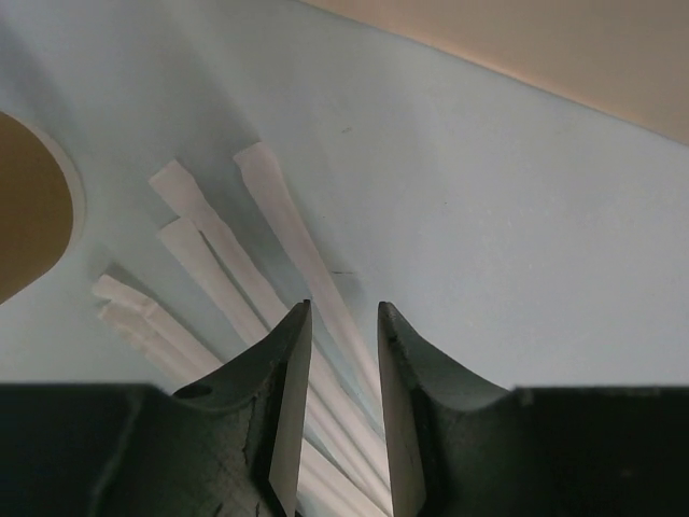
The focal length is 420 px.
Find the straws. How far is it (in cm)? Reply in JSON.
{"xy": [282, 221], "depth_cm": 15.4}
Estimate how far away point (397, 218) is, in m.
0.154
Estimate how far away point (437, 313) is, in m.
0.166
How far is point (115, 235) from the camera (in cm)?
15.6
